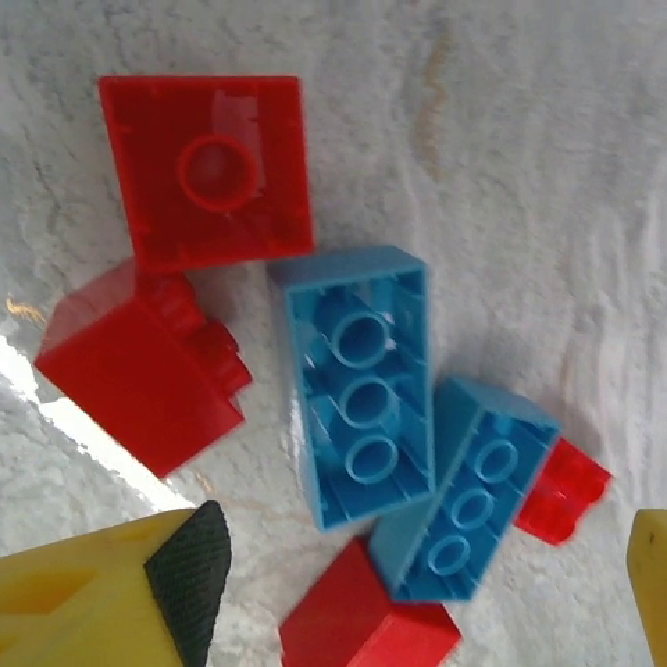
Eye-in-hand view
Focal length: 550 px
- Copying the photo's arrangement of the blue brick at x=350, y=306 and the red lego at x=209, y=149 onto a shelf, which side would the blue brick at x=350, y=306 occupy, right or left?
A: left
B: right
- B
- Imagine showing someone this image flipped left-to-right; which object would they see farther right, the red lego at x=209, y=149 or the blue brick at x=350, y=306?
A: the blue brick
B: the red lego
- B
